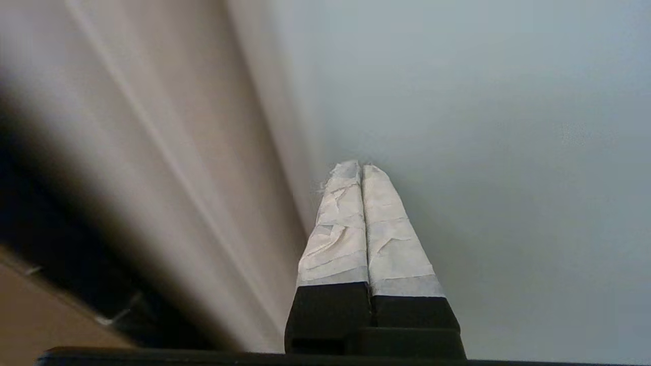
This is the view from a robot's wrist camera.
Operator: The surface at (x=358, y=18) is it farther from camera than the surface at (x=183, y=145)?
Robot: No.
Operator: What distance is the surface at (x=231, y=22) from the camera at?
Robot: Roughly 14.6 centimeters.
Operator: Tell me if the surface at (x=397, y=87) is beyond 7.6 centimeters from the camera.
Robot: Yes.
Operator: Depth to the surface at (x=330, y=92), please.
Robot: Roughly 15.9 centimeters.
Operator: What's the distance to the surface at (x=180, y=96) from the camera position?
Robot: Roughly 16.3 centimeters.
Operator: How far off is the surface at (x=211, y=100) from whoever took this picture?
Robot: Roughly 16.3 centimeters.
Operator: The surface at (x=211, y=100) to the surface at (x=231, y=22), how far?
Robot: Roughly 3.8 centimeters.
